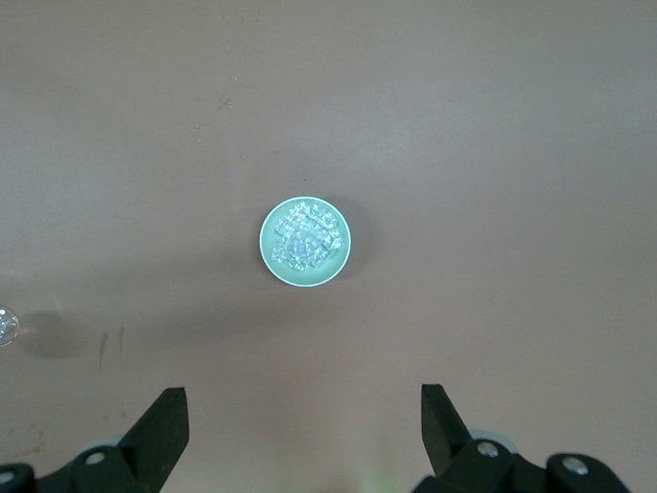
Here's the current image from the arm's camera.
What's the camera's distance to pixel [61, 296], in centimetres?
around 65.0 cm

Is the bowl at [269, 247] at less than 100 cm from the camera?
yes

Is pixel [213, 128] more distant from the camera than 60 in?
no

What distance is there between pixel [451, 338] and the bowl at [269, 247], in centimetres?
around 33.5 cm

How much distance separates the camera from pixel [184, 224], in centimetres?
around 63.3 cm

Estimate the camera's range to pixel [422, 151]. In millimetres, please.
around 614 mm

